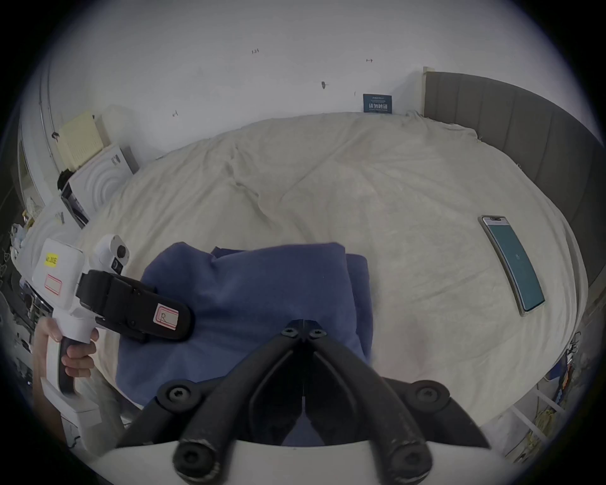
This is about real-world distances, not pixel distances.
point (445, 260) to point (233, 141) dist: 29in
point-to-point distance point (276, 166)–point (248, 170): 2in
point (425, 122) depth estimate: 20in
